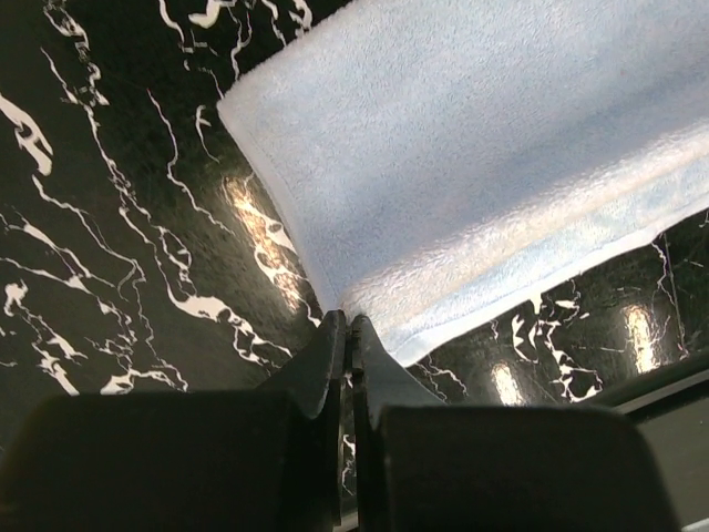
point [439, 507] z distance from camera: 29 mm
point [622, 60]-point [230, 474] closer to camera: Point [230, 474]
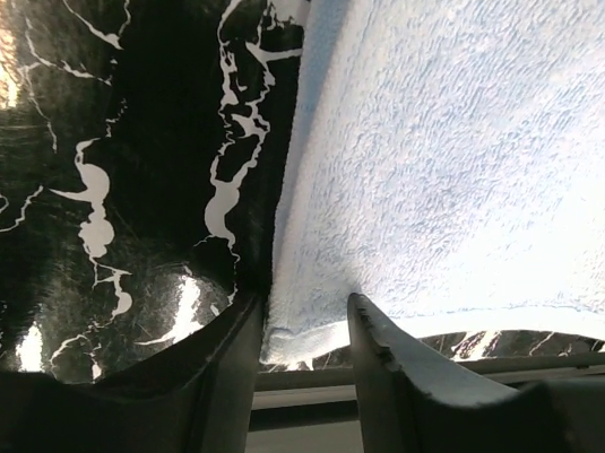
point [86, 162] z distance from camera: 107 mm
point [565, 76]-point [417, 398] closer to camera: Point [417, 398]
